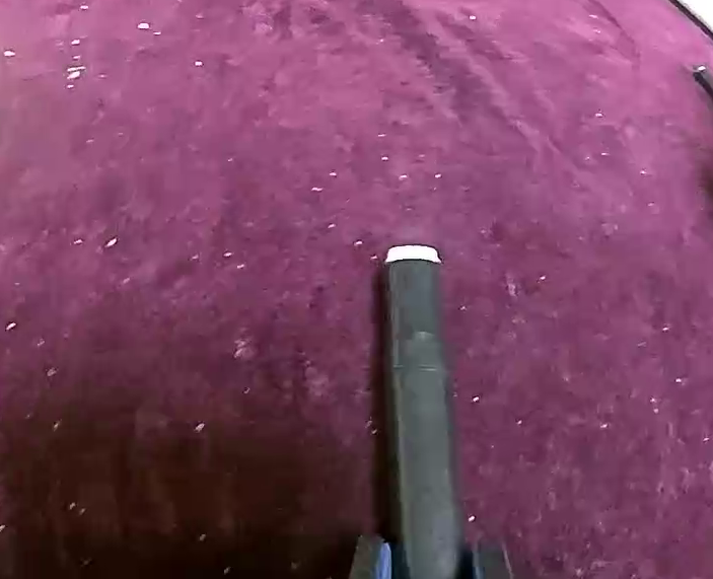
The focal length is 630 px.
Depth of point column 12, row 224 from the viewer? The camera is 6.0 inches from point column 12, row 224.
Depth reading at point column 550, row 91? Estimated at 9.4 inches.
Looking at this photo, what's the depth of point column 277, row 387? Approximately 5.6 inches.
Could you estimate how far point column 44, row 173 is from the camera? Somewhere near 6.4 inches.
How far back from the lens is point column 686, row 383? Depth: 6.6 inches.
